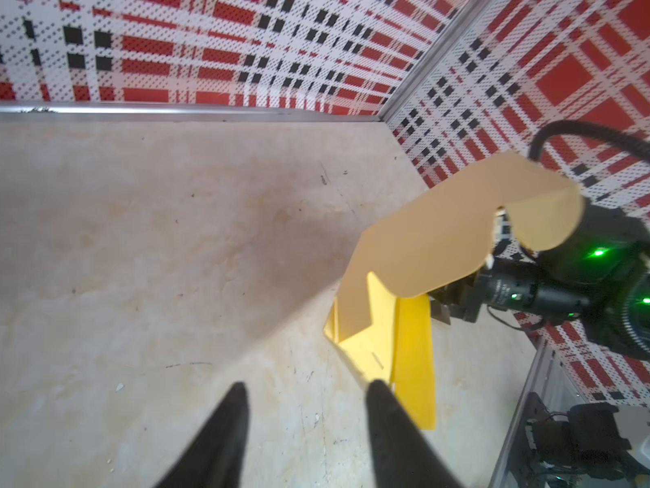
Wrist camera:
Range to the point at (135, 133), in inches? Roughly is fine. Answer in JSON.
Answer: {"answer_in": 15}
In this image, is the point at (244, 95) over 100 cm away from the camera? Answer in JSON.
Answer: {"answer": false}
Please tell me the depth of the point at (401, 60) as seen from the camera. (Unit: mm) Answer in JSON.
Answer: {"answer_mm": 726}
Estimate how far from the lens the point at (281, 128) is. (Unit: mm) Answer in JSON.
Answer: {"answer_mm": 562}
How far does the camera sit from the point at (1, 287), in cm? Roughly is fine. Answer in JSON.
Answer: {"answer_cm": 24}
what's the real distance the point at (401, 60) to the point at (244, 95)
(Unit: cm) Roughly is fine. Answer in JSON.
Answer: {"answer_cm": 44}
